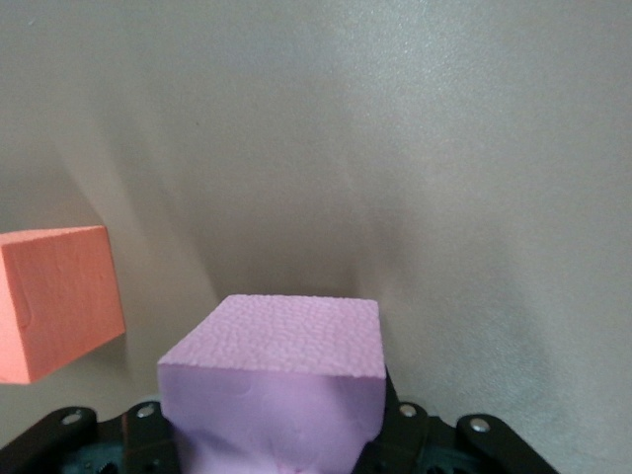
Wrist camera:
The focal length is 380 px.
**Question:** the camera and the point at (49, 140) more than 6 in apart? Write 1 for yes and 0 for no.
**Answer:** 1

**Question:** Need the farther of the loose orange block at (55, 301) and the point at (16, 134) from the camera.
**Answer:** the point at (16, 134)

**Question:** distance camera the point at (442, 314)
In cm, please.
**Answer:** approx. 17.8 cm

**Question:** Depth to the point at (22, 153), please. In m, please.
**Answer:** approx. 0.212 m

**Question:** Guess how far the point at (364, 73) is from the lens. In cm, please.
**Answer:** approx. 16.7 cm

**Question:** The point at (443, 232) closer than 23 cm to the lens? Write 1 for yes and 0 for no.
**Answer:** 1

